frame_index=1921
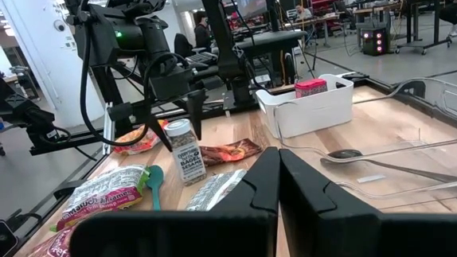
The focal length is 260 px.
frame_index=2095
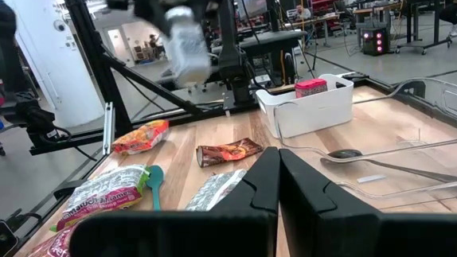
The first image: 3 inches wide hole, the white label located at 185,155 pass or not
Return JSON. {"result": true}
